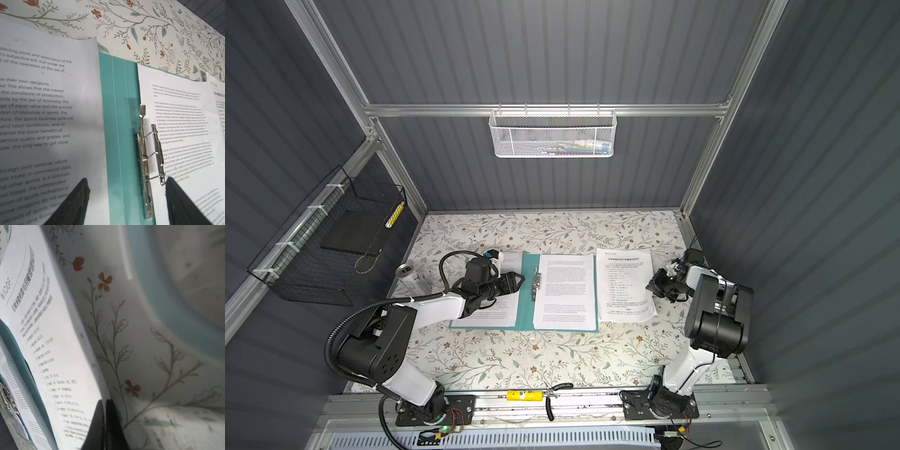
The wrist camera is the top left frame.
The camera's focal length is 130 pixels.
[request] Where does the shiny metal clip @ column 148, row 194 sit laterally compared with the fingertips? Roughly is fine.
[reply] For the shiny metal clip @ column 148, row 194: 3 cm right.
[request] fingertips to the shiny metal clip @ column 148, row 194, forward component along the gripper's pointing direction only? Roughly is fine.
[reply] The shiny metal clip @ column 148, row 194 is 4 cm ahead.
